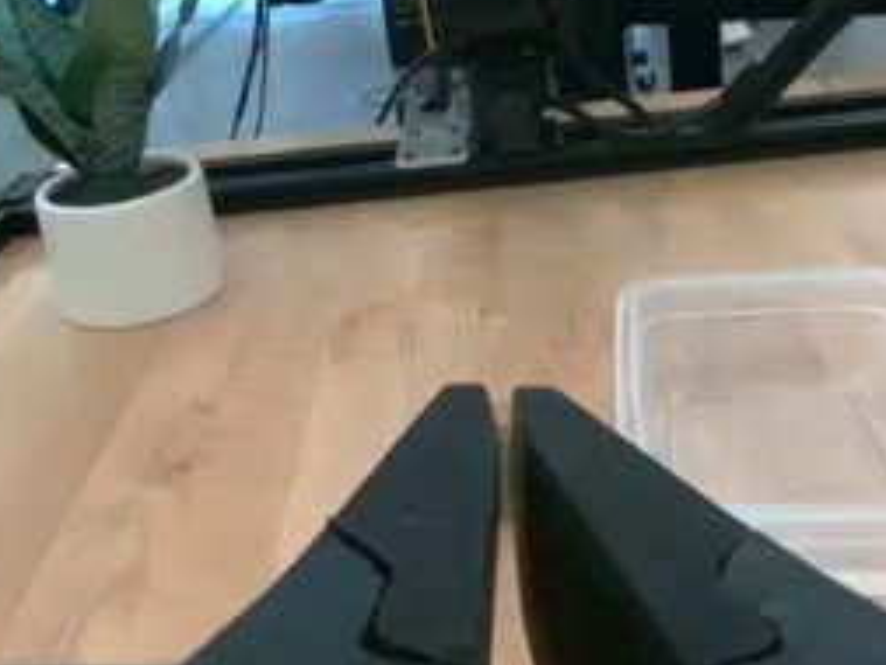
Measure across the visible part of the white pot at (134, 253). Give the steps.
Physical size ≈ 9.0 cm
Edge pixels: (50, 259), (210, 223)
Size in pixels = sqrt((210 - 50)^2 + (259 - 223)^2) = 164 px
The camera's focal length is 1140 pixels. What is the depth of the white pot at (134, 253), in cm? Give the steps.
Depth = focal length * physical size / size in pixels = 1140 * 9.0 / 164 = 62.6 cm
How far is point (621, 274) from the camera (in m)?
0.610
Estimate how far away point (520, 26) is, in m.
0.719
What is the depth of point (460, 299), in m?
0.609
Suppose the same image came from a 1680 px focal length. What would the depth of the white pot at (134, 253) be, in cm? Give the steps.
Depth = focal length * physical size / size in pixels = 1680 * 9.0 / 164 = 92.2 cm
